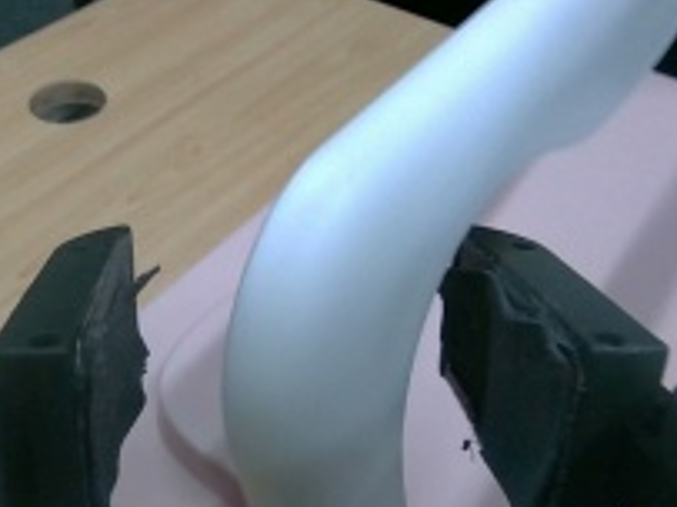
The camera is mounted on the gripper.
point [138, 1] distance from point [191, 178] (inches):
8.7
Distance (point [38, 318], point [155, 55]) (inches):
18.2
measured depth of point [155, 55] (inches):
20.0
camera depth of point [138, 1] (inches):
22.1
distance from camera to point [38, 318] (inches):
3.2
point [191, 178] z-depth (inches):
16.4
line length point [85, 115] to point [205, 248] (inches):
5.7
